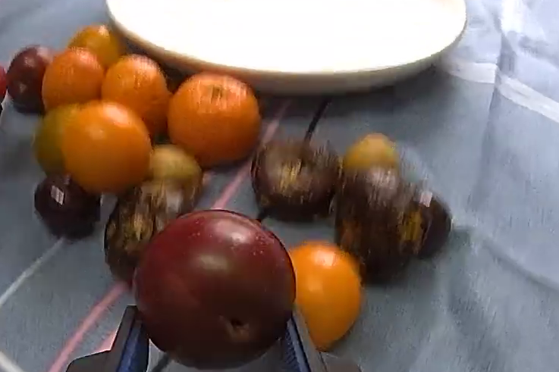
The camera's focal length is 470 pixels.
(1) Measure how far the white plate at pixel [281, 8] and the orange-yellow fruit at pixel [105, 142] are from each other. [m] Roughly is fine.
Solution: The white plate at pixel [281, 8] and the orange-yellow fruit at pixel [105, 142] sit about 0.21m from each other.
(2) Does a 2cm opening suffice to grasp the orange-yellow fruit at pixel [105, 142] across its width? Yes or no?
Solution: no
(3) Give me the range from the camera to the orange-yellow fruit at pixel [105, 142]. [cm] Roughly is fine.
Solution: The camera sees the orange-yellow fruit at pixel [105, 142] at a depth of 18cm.
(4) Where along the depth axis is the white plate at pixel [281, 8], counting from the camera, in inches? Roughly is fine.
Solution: The depth of the white plate at pixel [281, 8] is 13in.
